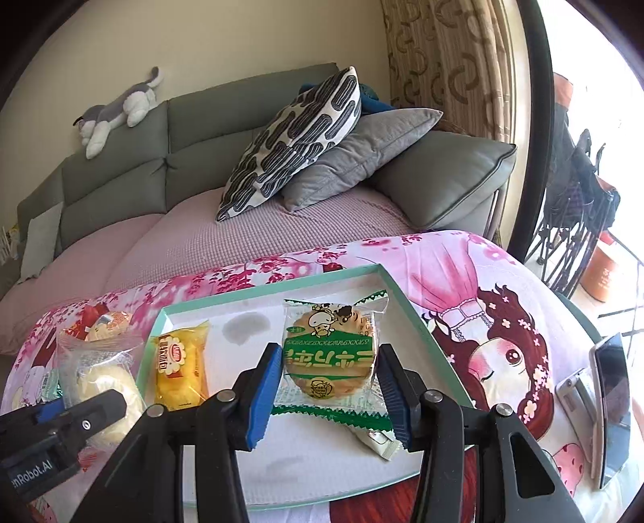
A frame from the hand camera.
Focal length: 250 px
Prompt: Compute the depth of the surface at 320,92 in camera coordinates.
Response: 13.6 inches

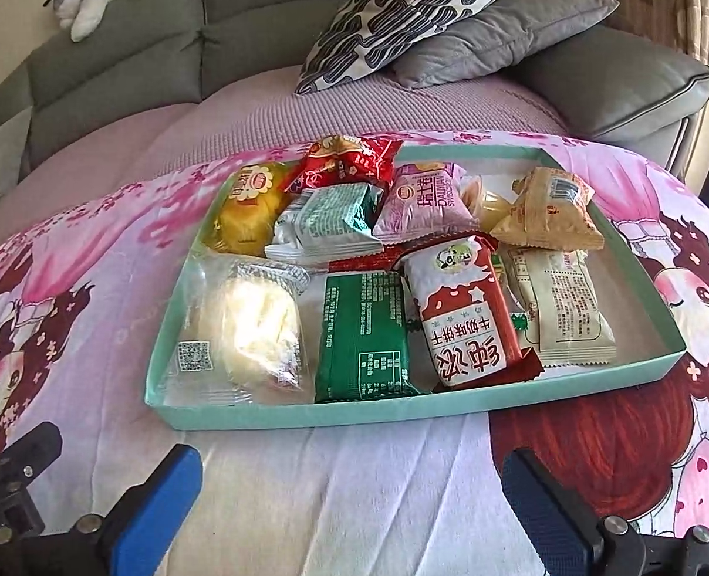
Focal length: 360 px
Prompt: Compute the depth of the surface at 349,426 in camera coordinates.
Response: 6.4 inches

